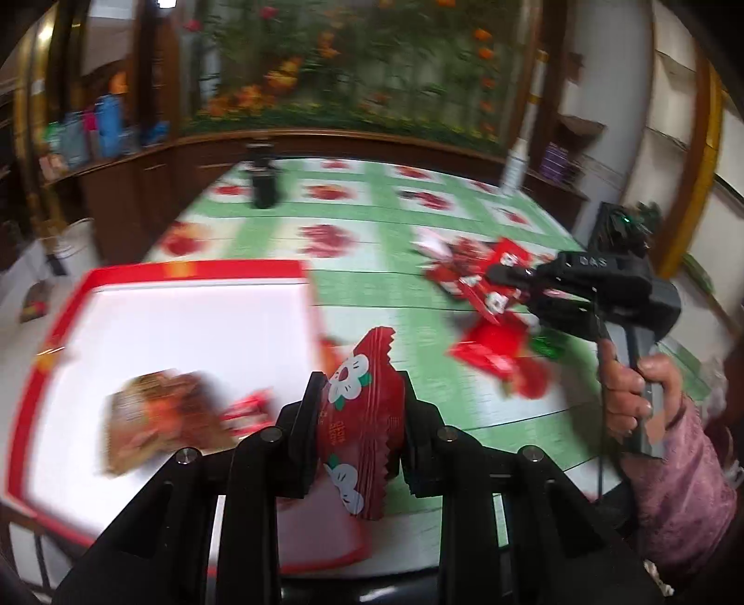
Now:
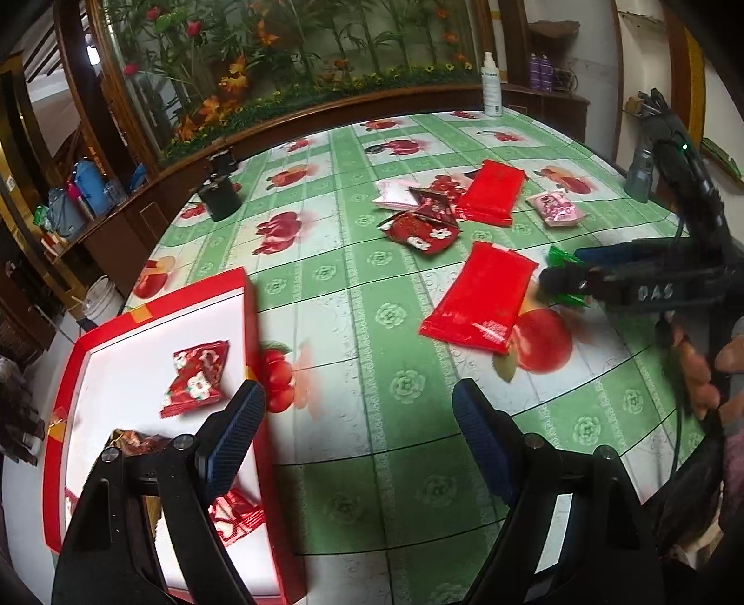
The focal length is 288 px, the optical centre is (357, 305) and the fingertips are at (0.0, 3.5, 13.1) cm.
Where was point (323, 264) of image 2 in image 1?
[369, 282]
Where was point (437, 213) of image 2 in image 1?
[465, 269]
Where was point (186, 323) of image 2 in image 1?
[229, 293]
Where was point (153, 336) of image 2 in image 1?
[187, 295]
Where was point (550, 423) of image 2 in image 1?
[533, 432]
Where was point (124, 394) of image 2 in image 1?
[143, 342]
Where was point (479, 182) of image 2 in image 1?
[496, 253]
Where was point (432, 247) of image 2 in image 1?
[463, 295]
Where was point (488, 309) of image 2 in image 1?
[498, 348]
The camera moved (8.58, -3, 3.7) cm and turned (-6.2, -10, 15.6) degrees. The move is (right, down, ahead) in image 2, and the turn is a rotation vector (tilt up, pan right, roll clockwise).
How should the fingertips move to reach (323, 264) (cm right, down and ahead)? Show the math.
In image 1: (369, 282)
Lens distortion: small
Without the rotation = (369, 282) rotated by (6.2, 10, -15.6) degrees = (409, 240)
Shift in x = 409 − 323 = 86 px
Pixels from centre = 409 − 357 = 52 px
Depth = (focal length × move right − pixels from centre × move ahead) ÷ shift = (288 × 8.58 − 52 × 3.7) ÷ 86 = (2471.04 − 192.4) ÷ 86 = 2278.64 ÷ 86 = 26.5 cm
Right of the camera = (x − centre x) × depth ÷ focal length = (323 − 357) × 26.5 ÷ 288 = -3.1 cm
Down from the camera = (y − centre y) × depth ÷ focal length = (264 − 305) × 26.5 ÷ 288 = -3.8 cm
Offset = (right, down, depth) − fingertips = (-3.1, -3.8, 26.5) − (0.0, 3.5, 13.1) = (-3.1, -7.3, 13.4) cm
Would closing now pinch that exact spot? no
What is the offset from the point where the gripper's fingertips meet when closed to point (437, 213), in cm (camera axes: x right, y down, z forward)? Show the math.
In image 1: (465, 269)
Lens distortion: small
Without the rotation = (465, 269) rotated by (6.2, 10, -15.6) degrees = (510, 194)
Shift in x = 510 − 437 = 73 px
Pixels from centre = 510 − 357 = 153 px
Depth = (focal length × move right − pixels from centre × move ahead) ÷ shift = (288 × 8.58 − 153 × 3.7) ÷ 73 = (2471.04 − 566.1) ÷ 73 = 1904.94 ÷ 73 = 26.1 cm
Right of the camera ≈ 7.7 cm
Down from the camera ≈ -8.9 cm
Offset = (right, down, depth) − fingertips = (7.7, -8.9, 26.1) − (0.0, 3.5, 13.1) = (7.7, -12.4, 13.0) cm
Would closing now pinch that exact spot? no
